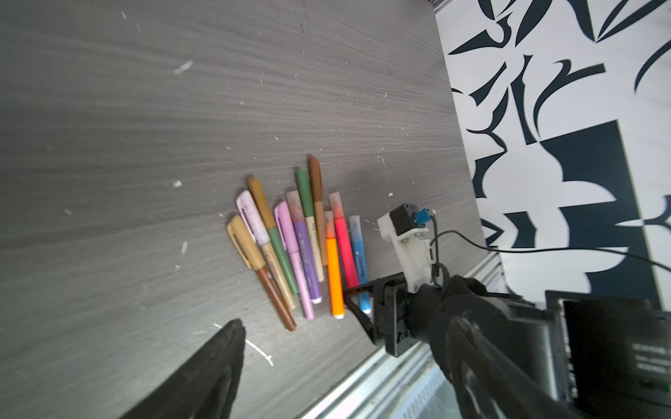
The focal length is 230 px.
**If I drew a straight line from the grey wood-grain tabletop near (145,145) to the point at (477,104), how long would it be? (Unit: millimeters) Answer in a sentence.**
A string stretched from the grey wood-grain tabletop near (145,145) to the point at (477,104) would measure 785 mm.

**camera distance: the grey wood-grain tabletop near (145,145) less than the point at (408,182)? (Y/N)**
Y

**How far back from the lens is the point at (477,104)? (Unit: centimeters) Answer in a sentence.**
In this image, the depth of the point at (477,104) is roughly 69.2 cm.

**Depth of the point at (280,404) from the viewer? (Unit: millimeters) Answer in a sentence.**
In camera coordinates, the point at (280,404) has a depth of 252 mm.

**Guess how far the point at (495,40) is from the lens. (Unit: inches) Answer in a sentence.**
The point at (495,40) is at a depth of 25.3 in.

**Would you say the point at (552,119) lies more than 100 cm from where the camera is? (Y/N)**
N

